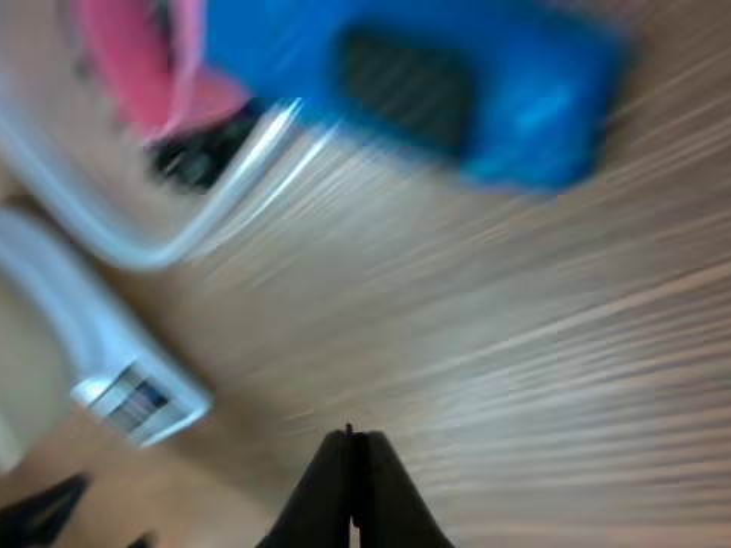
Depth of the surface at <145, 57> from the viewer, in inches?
6.0
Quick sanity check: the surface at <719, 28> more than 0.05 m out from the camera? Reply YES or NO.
YES
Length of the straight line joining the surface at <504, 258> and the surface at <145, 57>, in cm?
13.8
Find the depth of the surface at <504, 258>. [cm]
18.1
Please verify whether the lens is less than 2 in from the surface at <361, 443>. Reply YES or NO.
NO
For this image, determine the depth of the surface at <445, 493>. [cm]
27.8
